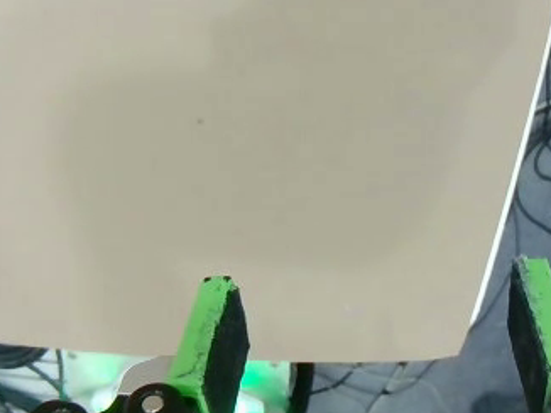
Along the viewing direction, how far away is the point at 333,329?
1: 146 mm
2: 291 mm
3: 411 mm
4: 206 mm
3
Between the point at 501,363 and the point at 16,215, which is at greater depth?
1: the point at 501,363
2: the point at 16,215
1
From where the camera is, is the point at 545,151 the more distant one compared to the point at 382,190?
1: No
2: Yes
2
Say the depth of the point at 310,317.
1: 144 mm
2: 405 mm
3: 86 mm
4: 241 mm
2
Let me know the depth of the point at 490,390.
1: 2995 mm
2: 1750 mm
2
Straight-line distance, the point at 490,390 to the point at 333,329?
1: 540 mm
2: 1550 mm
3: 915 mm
2
